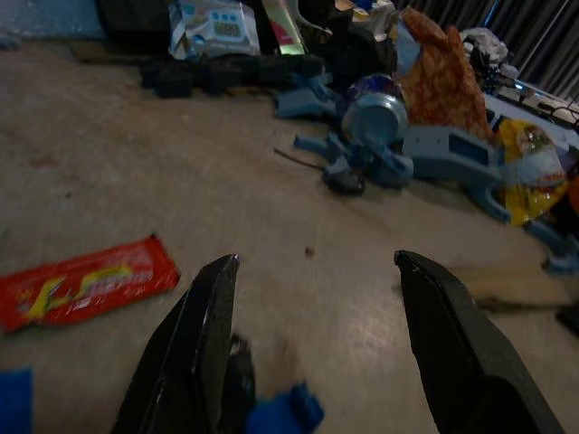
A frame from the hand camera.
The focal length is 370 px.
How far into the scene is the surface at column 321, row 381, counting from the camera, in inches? I'd say 6.9 in.
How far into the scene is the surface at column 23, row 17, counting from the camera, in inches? I'd say 13.7 in.
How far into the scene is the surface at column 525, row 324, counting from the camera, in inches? I'd say 9.4 in.
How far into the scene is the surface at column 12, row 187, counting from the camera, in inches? I'd say 8.8 in.
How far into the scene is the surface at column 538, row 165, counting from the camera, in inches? I'd say 13.2 in.
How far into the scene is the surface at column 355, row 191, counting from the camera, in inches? I'd say 12.1 in.
